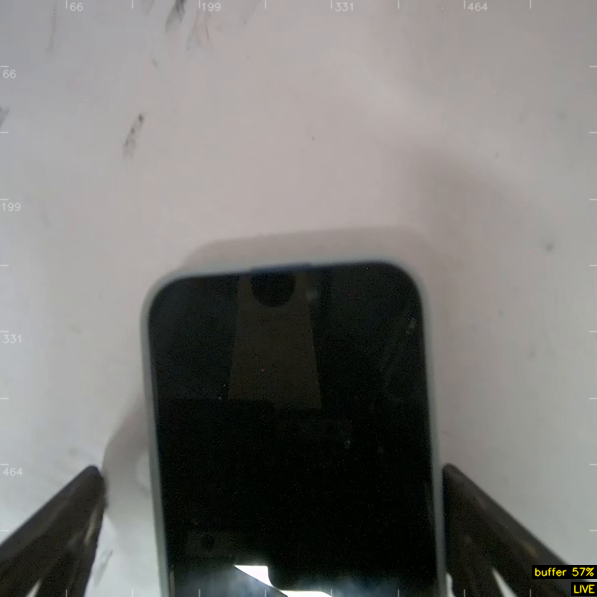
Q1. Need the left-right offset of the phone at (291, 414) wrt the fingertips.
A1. right: 6 mm

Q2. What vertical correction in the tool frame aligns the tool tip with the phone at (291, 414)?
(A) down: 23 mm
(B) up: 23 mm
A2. B

